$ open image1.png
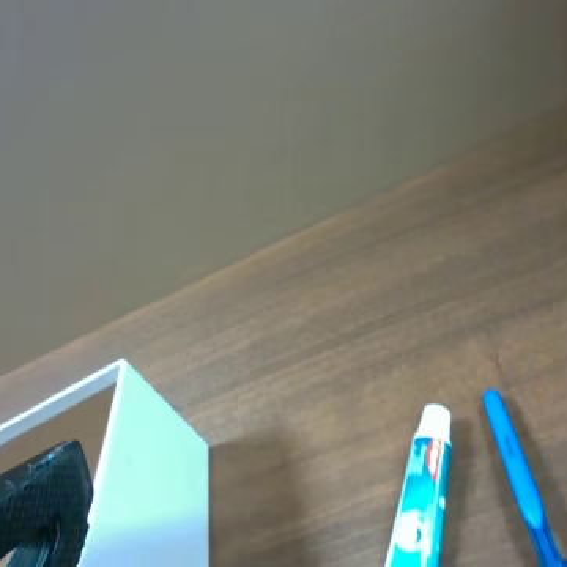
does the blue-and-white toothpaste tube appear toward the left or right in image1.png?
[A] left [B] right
[B]
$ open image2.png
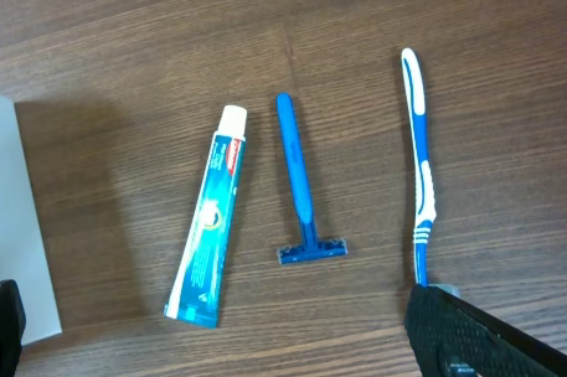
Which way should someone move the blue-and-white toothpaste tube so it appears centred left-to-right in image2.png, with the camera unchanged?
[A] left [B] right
[B]
